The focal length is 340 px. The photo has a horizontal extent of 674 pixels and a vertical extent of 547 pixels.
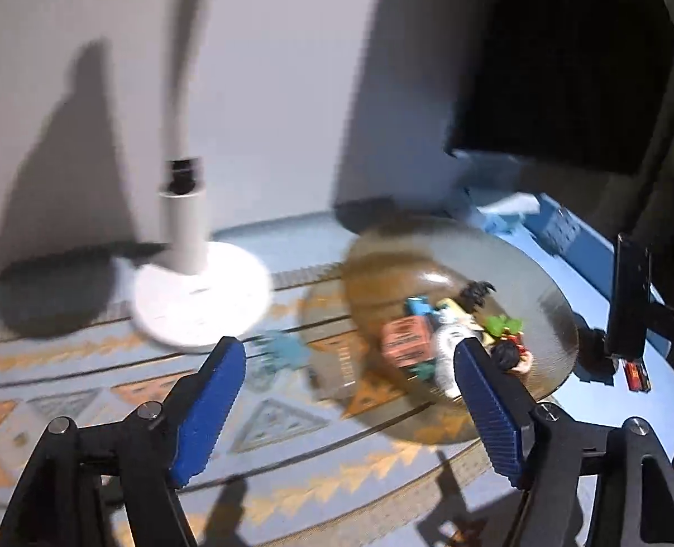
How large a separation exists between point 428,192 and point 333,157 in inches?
8.10

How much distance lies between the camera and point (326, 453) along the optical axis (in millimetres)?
255

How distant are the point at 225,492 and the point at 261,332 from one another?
16.6 centimetres

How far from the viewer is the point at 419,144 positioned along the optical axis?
48.1cm

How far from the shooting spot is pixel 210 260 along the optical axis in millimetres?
377

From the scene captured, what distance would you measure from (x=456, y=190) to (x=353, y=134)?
0.252 meters

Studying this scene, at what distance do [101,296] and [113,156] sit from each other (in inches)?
6.21

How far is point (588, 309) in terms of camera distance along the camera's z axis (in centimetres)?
45.8

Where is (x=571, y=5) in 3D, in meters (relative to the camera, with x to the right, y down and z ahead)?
(0.325, -0.365, 0.276)

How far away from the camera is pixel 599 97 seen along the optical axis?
430mm

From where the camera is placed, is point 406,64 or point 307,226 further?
point 307,226

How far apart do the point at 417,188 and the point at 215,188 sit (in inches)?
12.70

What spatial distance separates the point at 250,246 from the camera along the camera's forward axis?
0.432 meters

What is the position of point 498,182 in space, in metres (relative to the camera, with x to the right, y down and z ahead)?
(0.333, -0.184, 0.634)

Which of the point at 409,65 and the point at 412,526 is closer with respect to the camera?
the point at 412,526

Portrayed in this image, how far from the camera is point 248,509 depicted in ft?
0.677

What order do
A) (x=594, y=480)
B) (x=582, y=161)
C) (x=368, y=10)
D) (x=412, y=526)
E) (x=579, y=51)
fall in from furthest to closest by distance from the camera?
1. (x=582, y=161)
2. (x=579, y=51)
3. (x=368, y=10)
4. (x=594, y=480)
5. (x=412, y=526)

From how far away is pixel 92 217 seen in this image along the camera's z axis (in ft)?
1.091

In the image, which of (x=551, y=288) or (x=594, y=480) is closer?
(x=594, y=480)

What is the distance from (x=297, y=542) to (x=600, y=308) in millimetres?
571

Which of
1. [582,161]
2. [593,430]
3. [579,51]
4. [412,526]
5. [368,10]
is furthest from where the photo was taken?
[582,161]

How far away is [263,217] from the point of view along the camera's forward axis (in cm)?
44.9

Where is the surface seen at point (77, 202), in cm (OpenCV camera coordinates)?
(-30.6, -7.6, 31.1)
